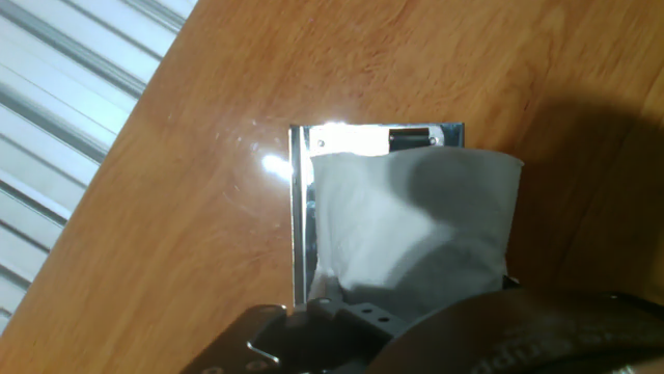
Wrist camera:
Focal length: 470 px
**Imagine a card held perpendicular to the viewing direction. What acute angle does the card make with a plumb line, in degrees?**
88

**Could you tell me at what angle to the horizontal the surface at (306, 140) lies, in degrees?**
1

